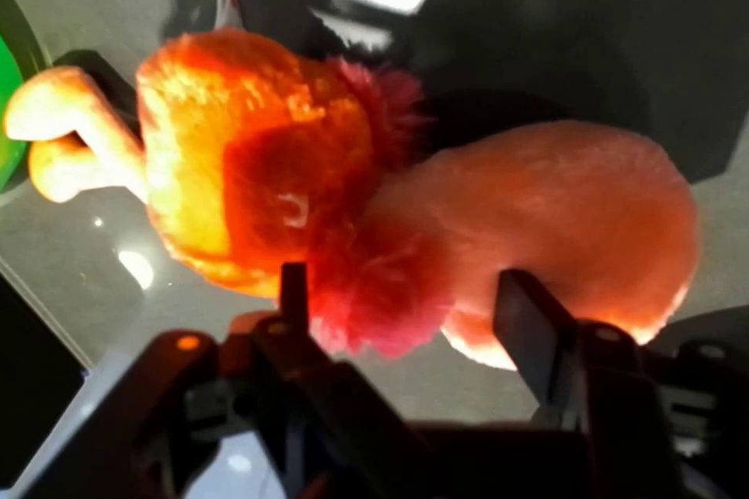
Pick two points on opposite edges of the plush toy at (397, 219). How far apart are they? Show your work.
Real size ≈ 22.4 cm
Edge pixels: (6, 115), (683, 295)
Size in pixels = sqrt((683 - 6)^2 + (295 - 115)^2) = 701 px
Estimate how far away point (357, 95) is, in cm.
17.9
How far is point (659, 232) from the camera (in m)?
0.153
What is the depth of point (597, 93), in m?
0.190
